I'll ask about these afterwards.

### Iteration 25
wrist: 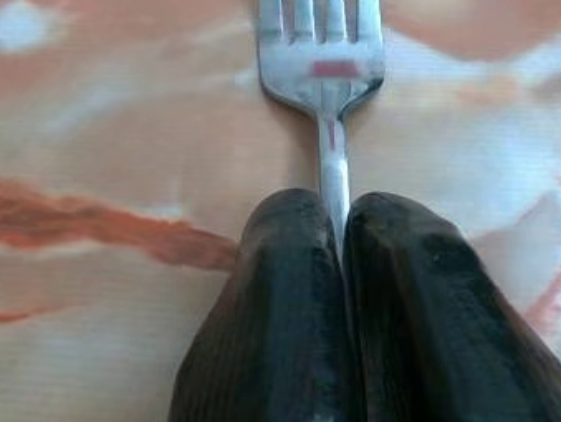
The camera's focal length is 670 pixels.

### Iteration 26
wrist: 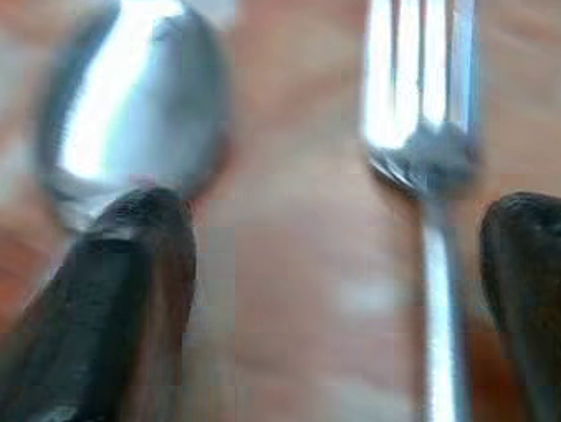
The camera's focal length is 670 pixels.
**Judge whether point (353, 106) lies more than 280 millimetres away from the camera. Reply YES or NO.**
NO.

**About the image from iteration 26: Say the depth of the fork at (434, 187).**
131 millimetres.

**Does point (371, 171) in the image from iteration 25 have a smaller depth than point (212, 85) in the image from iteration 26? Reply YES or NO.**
YES.

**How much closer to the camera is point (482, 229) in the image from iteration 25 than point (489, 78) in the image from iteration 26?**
43 millimetres.

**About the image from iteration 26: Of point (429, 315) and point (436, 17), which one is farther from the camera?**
Point (436, 17).

